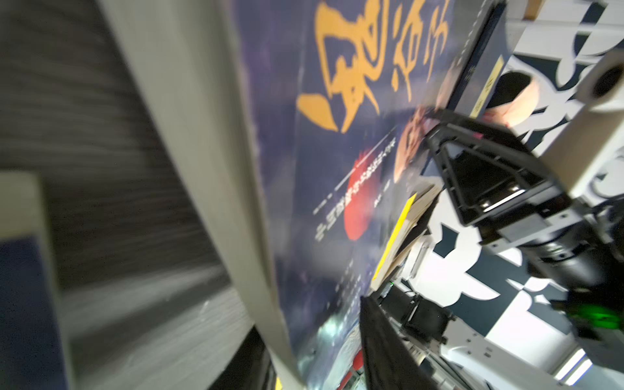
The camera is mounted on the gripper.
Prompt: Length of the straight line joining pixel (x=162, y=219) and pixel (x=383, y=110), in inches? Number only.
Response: 3.2

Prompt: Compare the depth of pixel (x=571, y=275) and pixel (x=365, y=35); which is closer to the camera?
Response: pixel (x=365, y=35)

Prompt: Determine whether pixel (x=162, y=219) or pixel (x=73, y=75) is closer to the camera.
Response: pixel (x=73, y=75)

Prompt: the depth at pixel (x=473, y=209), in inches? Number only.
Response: 7.1

